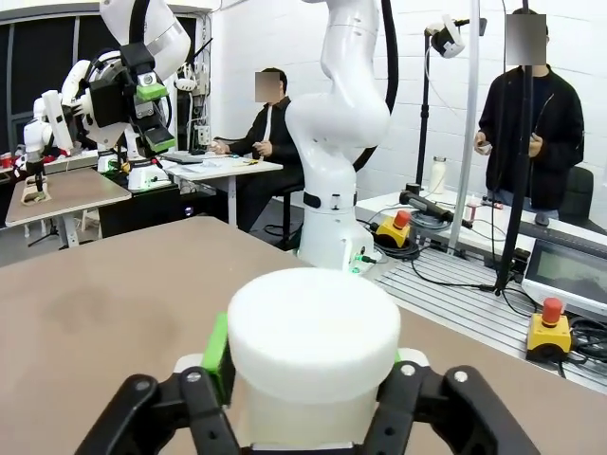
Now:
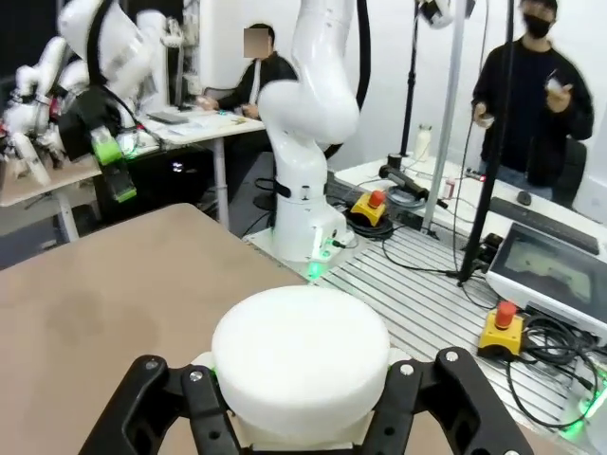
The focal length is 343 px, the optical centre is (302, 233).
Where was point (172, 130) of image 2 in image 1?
[185, 168]
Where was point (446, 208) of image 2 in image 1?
[470, 228]
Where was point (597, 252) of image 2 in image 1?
out of view
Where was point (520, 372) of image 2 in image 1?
[572, 372]
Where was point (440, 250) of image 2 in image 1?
[469, 268]
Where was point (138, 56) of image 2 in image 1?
[174, 45]
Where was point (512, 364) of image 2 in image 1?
[563, 365]
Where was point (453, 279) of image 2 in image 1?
[488, 292]
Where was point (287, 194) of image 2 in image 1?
[316, 204]
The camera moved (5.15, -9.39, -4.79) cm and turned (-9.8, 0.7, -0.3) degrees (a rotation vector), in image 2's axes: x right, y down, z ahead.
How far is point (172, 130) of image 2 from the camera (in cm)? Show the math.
Same point in image 1: (185, 168)
Lens distortion: too large to triangulate
Depth by eye ~ 173.4 cm
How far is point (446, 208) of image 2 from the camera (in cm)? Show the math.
Same point in image 1: (470, 228)
Lens distortion: too large to triangulate
Depth by eye ~ 95.1 cm
